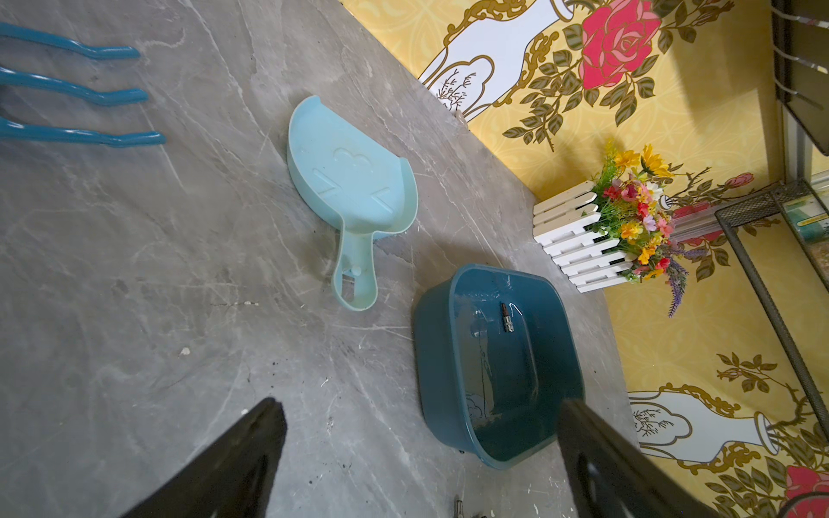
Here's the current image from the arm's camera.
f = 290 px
**Question:** Which side of the frame should the dark teal storage box seen at 496,378 be slid toward to align with the gripper?
a) right
b) left
**Answer:** b

**Question:** Hey, if I nudge the gripper 0.1 meters forward, are the fingertips going to end up short of the dark teal storage box seen at 496,378?
a) No
b) Yes
**Answer:** b

**Question:** Given the light blue dustpan, is the dark teal storage box seen at 496,378 left or right of it in the image?
a) right
b) left
**Answer:** a

